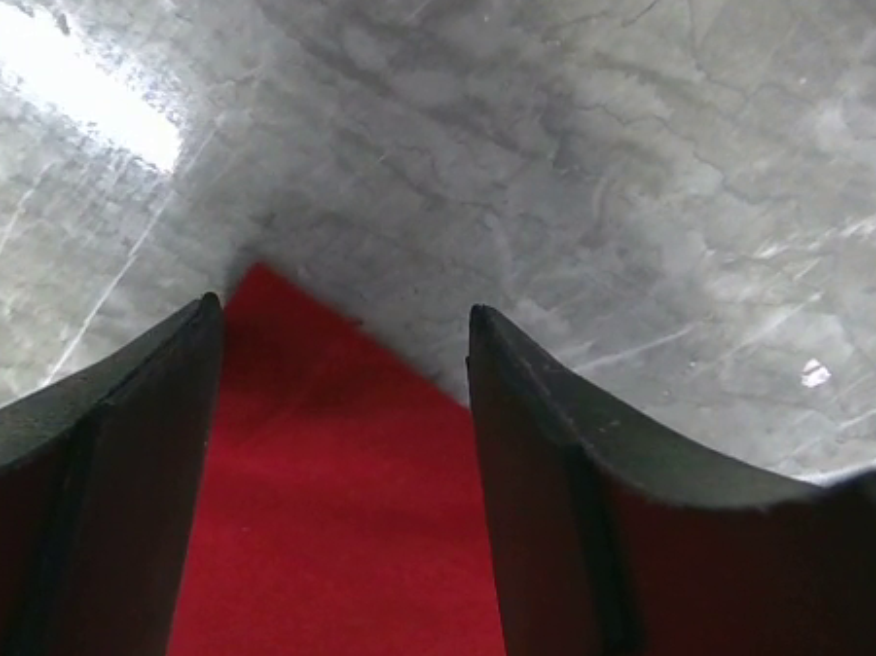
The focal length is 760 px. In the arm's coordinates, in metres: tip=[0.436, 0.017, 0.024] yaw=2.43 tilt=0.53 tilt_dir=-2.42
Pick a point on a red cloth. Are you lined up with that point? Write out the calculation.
Red cloth: at (339, 573)
Spot straight below the gripper: (340, 294)
Offset right in the image ≈ -0.002 m
Offset up in the image ≈ -0.078 m
Image right, in the arm's axes = (cos(yaw), sin(yaw)) = (cos(2.43), sin(2.43)) = (-0.757, 0.653)
Image up, in the arm's axes = (-sin(yaw), cos(yaw)) = (-0.653, -0.757)
Move = offset right * image right + offset up * image up = -0.002 * (-0.757, 0.653) + (-0.078) * (-0.653, -0.757) = (0.052, 0.058) m
Goal = tip + move = (0.436, 0.017) + (0.052, 0.058) = (0.488, 0.075) m
Length of the move = sqrt(0.052^2 + 0.058^2) = 0.078 m
Lined up (within 0.02 m)? 0.078 >= 0.02, so no
